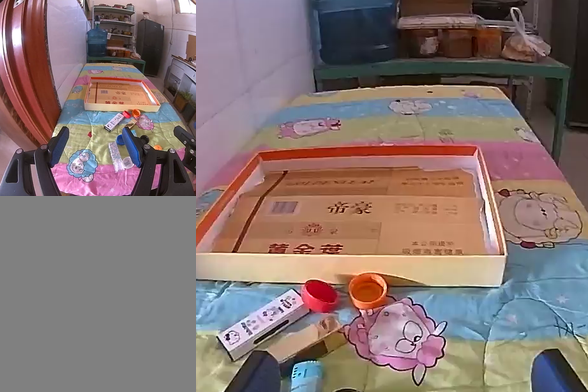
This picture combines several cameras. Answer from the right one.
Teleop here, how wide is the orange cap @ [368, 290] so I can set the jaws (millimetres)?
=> Approx. 34 mm
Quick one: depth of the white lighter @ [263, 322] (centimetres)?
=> Approx. 29.1 cm
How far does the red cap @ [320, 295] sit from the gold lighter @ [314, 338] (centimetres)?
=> Approx. 4.5 cm
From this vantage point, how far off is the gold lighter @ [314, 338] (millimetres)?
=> Approx. 269 mm
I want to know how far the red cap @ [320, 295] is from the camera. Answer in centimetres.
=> Approx. 30.5 cm
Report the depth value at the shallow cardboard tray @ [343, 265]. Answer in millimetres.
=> Approx. 323 mm
